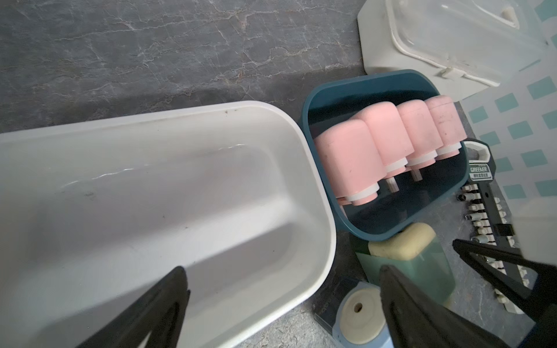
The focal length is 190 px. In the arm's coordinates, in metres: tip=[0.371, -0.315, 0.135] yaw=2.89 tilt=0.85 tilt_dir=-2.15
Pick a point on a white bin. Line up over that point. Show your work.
White bin: at (325, 216)
Spot straight below the gripper: (241, 257)
Error right in the picture: about 0.062 m
Error up in the picture: about 0.035 m
Picture right, in the arm's axes = (cos(yaw), sin(yaw)) = (cos(2.89), sin(2.89)) = (-0.969, 0.249)
Picture up, in the arm's axes = (-sin(yaw), cos(yaw)) = (-0.249, -0.969)
Move = error right * picture right + error up * picture up = 0.062 * (-0.969, 0.249) + 0.035 * (-0.249, -0.969) = (-0.069, -0.018) m
New position = tip + move = (0.371, -0.315) + (-0.069, -0.018) = (0.302, -0.333) m
Distance to move = sqrt((-0.069)^2 + (-0.018)^2) = 0.071 m
Lined up before the move (within 0.02 m)? 0.071 >= 0.02, so no
